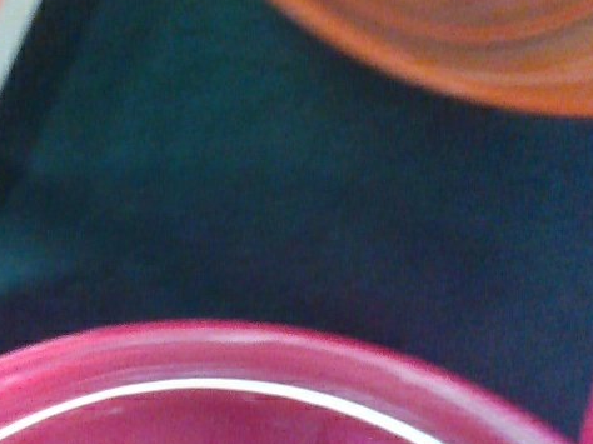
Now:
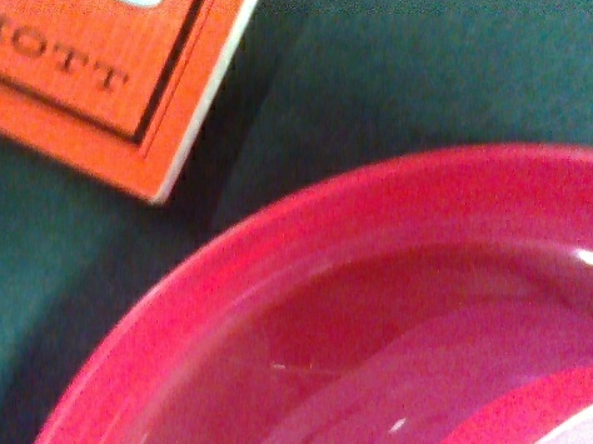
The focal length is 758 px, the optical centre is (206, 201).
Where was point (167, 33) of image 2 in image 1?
out of view
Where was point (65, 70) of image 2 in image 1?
out of view
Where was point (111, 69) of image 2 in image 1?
out of view
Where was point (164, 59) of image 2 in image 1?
out of view
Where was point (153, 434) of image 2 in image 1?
out of view
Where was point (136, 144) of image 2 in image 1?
out of view
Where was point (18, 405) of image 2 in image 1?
out of view
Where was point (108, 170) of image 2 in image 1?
out of view
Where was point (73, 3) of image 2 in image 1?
out of view
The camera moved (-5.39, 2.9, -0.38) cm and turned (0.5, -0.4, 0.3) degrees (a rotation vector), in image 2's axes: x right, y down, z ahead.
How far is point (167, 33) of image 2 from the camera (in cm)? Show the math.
Same point in image 1: out of view, so can't triangulate
Depth ≈ 13.7 cm
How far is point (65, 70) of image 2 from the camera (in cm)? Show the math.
Same point in image 1: out of view, so can't triangulate
Depth ≈ 13.8 cm
